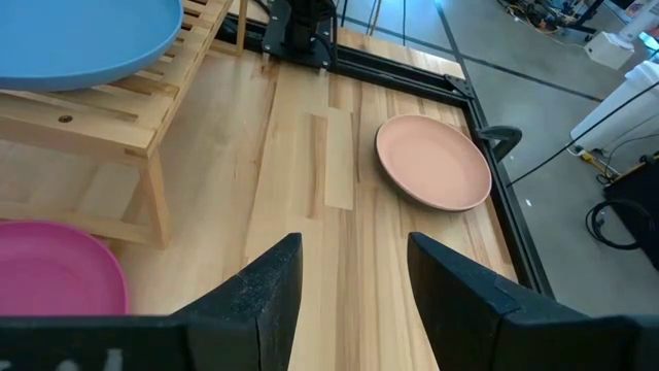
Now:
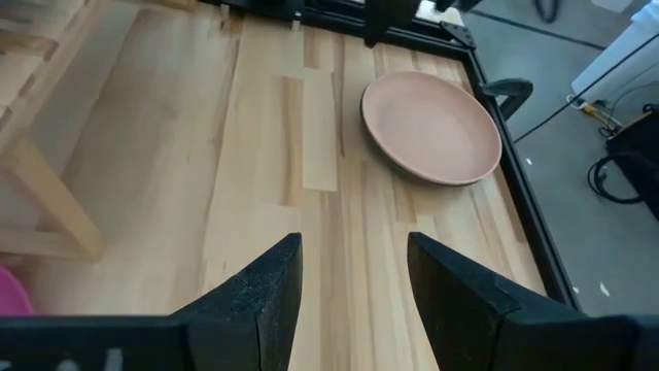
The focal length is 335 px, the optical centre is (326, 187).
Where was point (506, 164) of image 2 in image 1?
[496, 199]
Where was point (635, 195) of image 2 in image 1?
[632, 241]
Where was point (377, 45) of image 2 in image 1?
[389, 92]
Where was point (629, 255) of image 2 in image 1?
[627, 300]
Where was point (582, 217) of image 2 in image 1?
[579, 260]
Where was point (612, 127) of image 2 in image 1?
[609, 175]
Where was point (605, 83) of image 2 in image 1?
[602, 134]
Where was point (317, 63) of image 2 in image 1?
[339, 104]
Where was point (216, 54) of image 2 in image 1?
[258, 92]
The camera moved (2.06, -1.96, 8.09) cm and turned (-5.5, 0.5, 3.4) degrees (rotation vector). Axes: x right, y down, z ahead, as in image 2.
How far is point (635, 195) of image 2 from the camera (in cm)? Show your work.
Match in image 1: (632, 241)
Lens distortion: small
With the camera's turn undone = (632, 241) rotated by (5.5, -0.5, -3.4) degrees = (626, 190)
Parallax in x = 626 - 635 = -9 px, too small to triangulate
Estimated depth ≈ 192.2 cm
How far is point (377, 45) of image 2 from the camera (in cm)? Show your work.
Match in image 1: (389, 92)
Lens distortion: small
With the camera's turn undone = (389, 92) rotated by (5.5, -0.5, -3.4) degrees = (381, 53)
Parallax in y = 53 - 45 = 8 px, too small to triangulate
Estimated depth ≈ 55.9 cm
